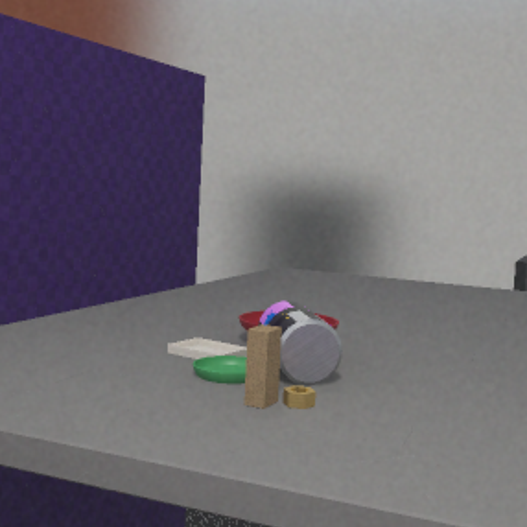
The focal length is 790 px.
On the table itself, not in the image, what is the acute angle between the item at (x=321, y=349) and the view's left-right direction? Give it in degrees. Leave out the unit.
80
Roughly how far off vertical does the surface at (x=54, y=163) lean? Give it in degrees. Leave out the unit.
0
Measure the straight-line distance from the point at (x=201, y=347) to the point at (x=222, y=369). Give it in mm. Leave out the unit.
110
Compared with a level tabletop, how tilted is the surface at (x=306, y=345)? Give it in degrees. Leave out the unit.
90
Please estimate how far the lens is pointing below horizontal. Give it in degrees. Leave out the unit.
6
